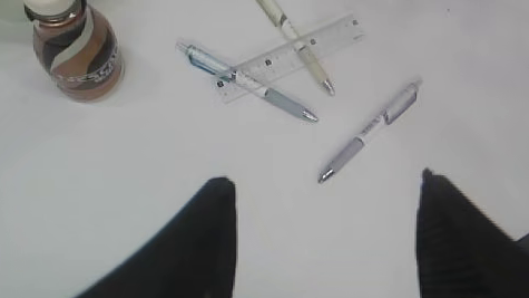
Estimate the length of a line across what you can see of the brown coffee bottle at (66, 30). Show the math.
Physical span ≈ 5.4 cm
Opposite edges: (36, 52), (95, 10)
Span in pixels = √((95 - 36)² + (52 - 10)²) = 72 px
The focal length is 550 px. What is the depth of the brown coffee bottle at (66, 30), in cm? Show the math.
Distance = focal length × physical span / span in pixels = 550 × 5.4 / 72 = 41.2 cm
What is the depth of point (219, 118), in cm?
50.1
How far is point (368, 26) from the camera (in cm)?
56.5
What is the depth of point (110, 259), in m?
0.444
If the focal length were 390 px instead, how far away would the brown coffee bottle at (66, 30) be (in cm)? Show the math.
Distance = focal length × physical span / span in pixels = 390 × 5.4 / 72 = 29.2 cm
